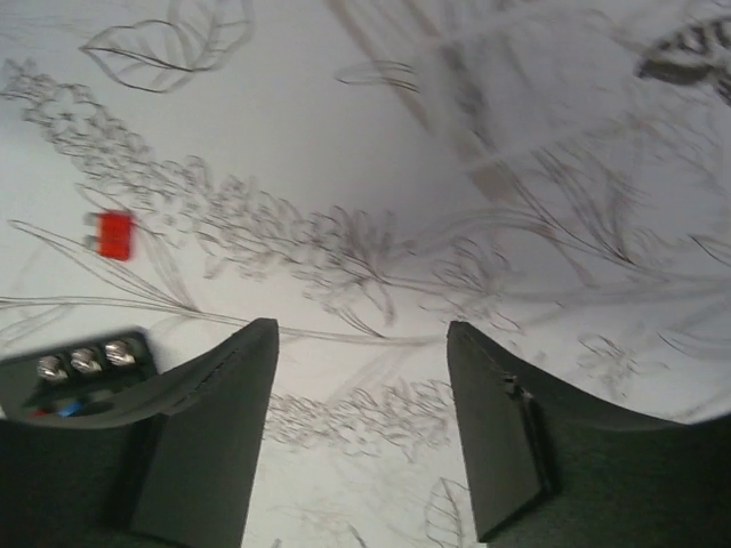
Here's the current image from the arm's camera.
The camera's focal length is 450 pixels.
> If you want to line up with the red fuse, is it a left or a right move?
Left.
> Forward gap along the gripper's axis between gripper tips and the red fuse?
Approximately 0.048 m.
